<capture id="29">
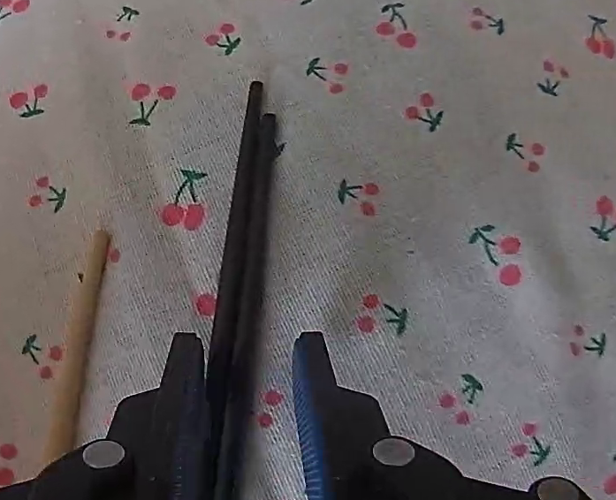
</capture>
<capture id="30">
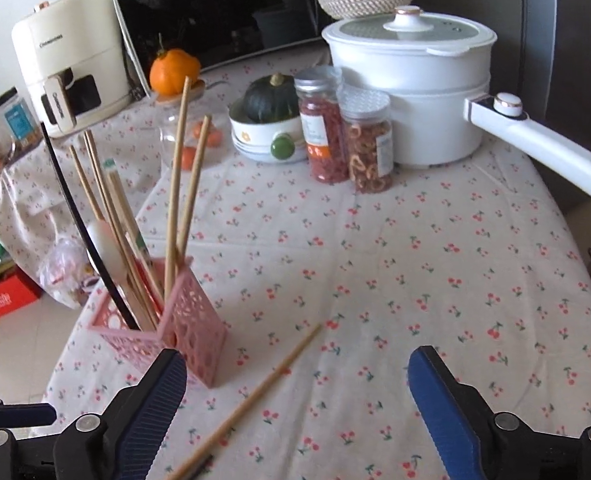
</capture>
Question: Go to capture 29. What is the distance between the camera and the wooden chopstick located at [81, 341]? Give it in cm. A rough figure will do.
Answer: Maybe 13cm.

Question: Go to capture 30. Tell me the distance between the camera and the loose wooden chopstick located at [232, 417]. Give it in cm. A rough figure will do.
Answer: Estimated at 26cm.

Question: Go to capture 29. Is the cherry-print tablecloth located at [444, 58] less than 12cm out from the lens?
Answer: no

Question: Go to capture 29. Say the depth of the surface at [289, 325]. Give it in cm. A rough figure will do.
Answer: Maybe 14cm.

